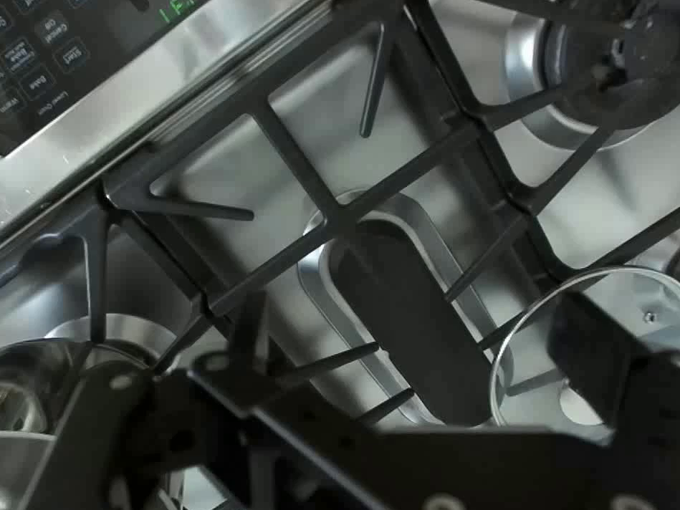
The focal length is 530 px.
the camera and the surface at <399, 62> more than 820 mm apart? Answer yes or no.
No.
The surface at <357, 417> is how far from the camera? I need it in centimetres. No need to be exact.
46 cm.
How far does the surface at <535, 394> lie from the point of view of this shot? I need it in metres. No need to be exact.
0.44 m.
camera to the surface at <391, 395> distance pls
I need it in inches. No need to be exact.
18 in.
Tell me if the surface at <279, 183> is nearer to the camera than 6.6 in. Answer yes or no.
No.
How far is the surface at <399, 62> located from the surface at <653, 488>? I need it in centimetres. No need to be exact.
30 cm.
